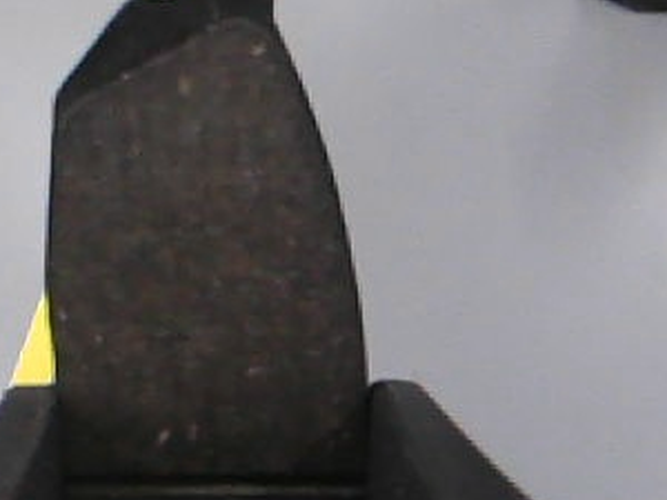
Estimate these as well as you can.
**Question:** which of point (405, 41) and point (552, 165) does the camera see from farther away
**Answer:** point (405, 41)

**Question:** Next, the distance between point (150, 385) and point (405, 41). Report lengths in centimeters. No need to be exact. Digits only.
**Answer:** 203

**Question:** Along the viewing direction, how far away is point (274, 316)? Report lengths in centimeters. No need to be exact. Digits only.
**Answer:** 12

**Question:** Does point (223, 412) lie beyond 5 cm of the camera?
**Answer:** Yes

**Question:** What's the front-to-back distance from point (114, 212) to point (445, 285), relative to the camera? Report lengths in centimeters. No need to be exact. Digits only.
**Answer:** 149

